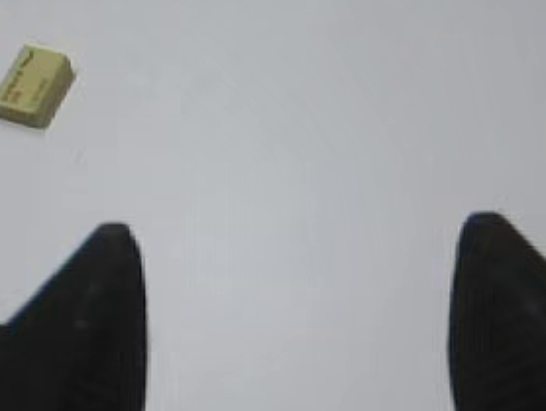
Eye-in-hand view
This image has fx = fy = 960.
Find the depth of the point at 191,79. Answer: 0.403 m
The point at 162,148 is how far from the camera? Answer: 0.388 m
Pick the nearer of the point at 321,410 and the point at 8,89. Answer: the point at 321,410
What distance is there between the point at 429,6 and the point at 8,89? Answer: 0.180 m
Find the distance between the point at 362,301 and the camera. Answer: 0.350 m
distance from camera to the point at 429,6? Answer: 0.412 m
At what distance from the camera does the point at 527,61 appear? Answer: 0.394 m
